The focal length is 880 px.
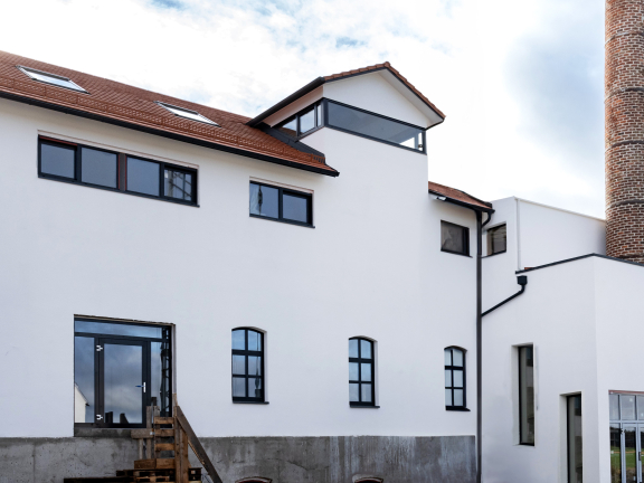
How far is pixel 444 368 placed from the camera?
21.1 m

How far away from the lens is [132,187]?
16.8 metres

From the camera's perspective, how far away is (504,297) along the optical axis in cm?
2166

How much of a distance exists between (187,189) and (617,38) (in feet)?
51.1

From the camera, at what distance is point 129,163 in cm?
1680

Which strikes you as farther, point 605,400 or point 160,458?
point 605,400

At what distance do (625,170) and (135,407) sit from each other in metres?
16.2

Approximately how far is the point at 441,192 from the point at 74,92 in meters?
9.14

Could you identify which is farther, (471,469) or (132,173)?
(471,469)

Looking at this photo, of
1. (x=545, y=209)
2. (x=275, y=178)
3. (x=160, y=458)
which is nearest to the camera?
(x=160, y=458)

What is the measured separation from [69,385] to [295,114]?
8.64 meters

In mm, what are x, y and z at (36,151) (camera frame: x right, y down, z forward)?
(-4894, -1542, 15614)

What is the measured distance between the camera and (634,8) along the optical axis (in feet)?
86.6

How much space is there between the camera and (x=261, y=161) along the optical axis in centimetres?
1846

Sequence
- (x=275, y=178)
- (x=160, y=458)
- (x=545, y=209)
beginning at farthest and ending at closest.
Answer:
(x=545, y=209) > (x=275, y=178) > (x=160, y=458)

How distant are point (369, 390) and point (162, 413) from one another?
5291 mm

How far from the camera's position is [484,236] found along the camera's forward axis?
22.8 meters

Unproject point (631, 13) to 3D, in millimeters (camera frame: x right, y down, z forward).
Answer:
(9383, -6901, 26382)

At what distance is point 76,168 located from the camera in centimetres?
1611

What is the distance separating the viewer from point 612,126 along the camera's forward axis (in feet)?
85.8

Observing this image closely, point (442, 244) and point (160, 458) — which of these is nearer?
point (160, 458)

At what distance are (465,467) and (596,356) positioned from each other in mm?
4434

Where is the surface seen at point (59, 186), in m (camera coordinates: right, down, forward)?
(-4.54, -0.96, 15.72)
